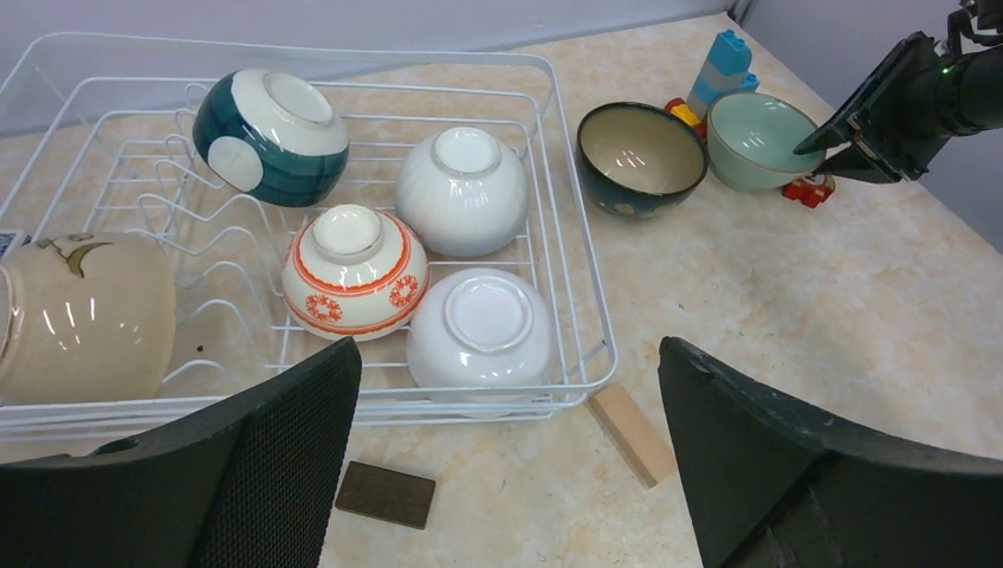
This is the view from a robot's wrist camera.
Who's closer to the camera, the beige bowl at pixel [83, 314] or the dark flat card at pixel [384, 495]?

The beige bowl

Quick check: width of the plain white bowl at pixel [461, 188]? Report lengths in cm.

10.9 cm

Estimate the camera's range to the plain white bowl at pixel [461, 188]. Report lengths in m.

0.395 m

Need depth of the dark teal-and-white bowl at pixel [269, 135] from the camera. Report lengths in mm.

361 mm

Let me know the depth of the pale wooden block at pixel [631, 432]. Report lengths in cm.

37.4 cm

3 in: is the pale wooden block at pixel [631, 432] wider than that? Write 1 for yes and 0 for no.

0

